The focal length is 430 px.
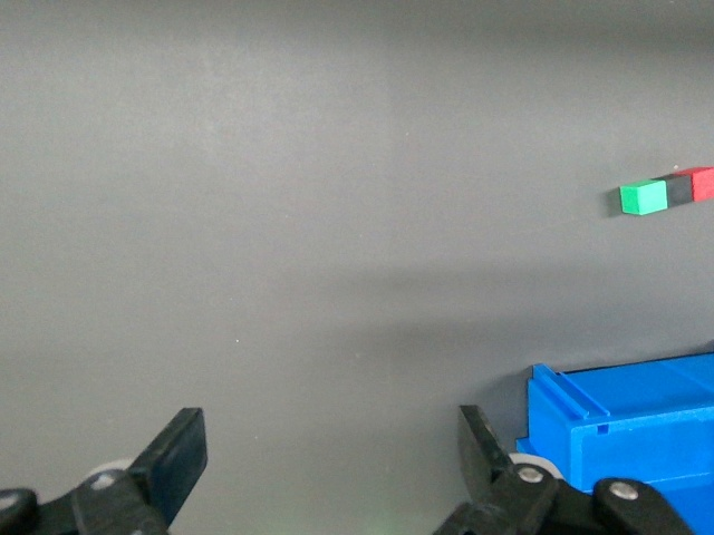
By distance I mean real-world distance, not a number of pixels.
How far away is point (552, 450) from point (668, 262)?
1.000ft

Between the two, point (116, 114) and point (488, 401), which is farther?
point (488, 401)

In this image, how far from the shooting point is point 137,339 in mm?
559

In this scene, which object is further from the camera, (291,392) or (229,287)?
(291,392)

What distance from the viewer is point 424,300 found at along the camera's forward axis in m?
0.576

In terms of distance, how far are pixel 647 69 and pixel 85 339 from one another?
790mm

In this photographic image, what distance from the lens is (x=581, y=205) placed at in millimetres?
564

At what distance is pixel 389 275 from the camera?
1.854 feet

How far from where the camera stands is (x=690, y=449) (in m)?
0.648

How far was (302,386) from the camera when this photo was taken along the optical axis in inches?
23.17

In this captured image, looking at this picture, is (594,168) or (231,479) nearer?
(594,168)

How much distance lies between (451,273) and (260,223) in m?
0.254

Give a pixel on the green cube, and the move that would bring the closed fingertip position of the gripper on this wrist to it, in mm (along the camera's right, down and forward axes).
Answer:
(644, 196), offset (366, -157, 372)

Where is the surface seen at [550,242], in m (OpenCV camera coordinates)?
(0.252, -0.040, 0.572)

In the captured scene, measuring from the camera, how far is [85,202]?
0.519 meters

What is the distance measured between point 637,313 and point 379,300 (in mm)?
365

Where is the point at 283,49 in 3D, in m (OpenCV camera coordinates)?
(-0.089, -0.259, 0.499)

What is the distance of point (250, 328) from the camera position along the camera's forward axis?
567 millimetres
